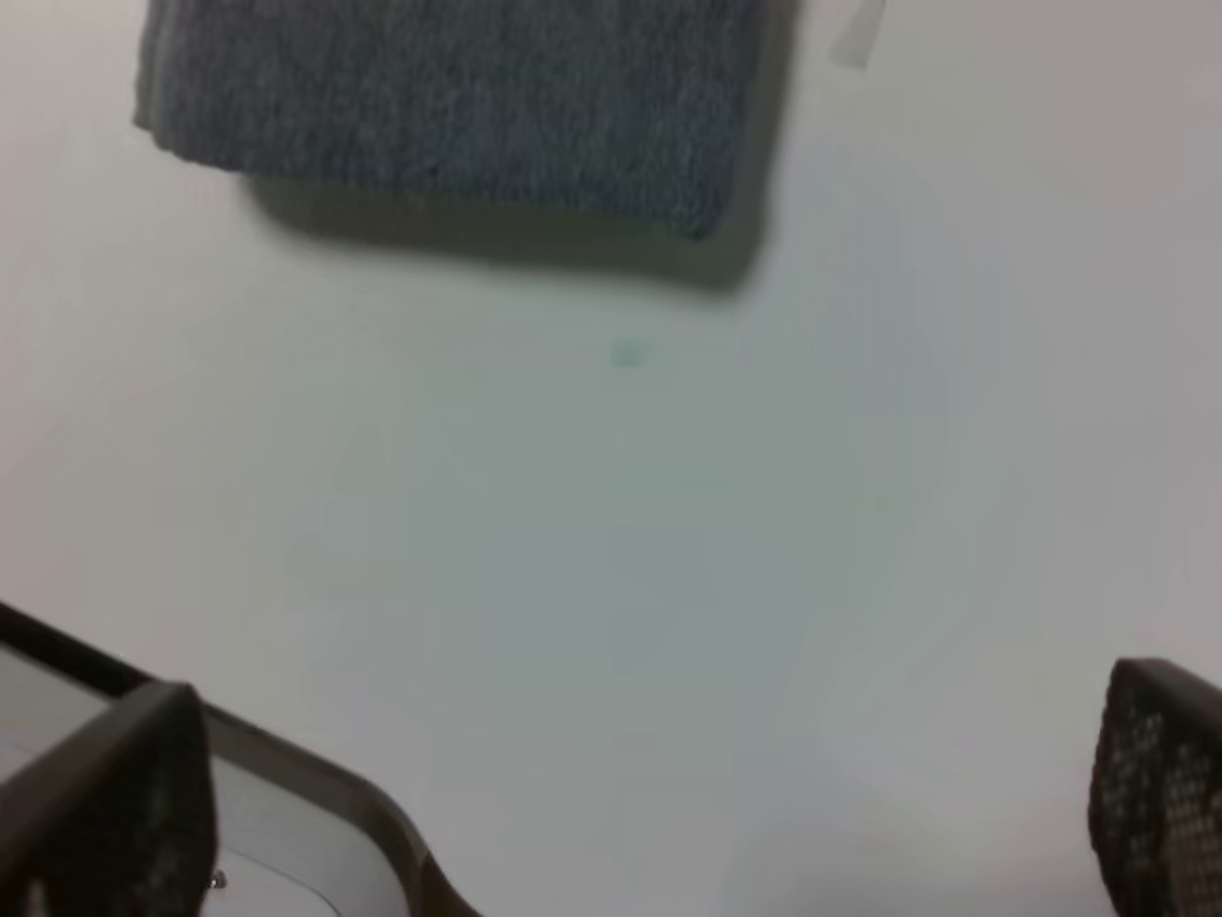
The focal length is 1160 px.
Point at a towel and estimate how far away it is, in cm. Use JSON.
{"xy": [604, 106], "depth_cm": 31.4}
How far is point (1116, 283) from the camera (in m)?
0.36
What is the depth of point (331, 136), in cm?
31.0
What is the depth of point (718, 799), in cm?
37.3
